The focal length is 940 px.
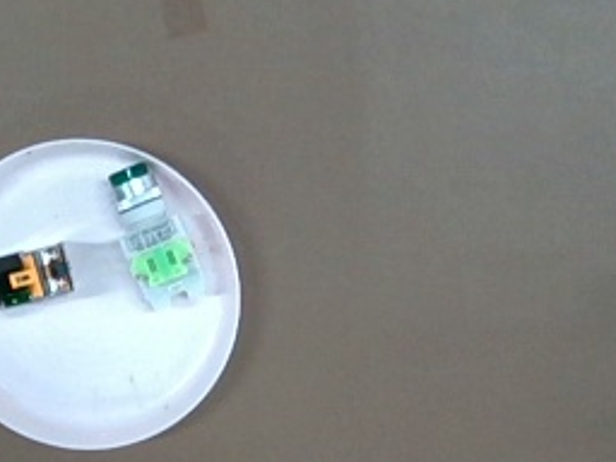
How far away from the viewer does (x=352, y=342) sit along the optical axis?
1.874 ft

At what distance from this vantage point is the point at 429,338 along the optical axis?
0.574 m

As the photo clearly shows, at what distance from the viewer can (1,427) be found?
1.843ft

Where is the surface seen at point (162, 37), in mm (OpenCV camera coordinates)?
(-85, -111, 553)

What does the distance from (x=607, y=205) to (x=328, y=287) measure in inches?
6.79

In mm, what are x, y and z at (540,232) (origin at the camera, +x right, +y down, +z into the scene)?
(138, 2, 574)

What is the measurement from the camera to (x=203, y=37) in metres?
0.554

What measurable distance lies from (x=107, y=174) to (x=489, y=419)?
0.911ft

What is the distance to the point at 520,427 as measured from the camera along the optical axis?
0.581 meters

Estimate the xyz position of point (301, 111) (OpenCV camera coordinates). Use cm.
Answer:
(-0.5, -6.8, 56.0)

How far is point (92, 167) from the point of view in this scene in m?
0.551

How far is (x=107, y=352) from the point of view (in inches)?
22.07

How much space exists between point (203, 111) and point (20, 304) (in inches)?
6.13

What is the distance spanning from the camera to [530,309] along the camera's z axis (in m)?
0.577

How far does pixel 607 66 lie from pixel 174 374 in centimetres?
31.3

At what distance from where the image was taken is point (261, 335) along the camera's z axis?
567 mm

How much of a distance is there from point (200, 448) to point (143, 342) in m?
0.076

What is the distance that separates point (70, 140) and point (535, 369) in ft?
1.027
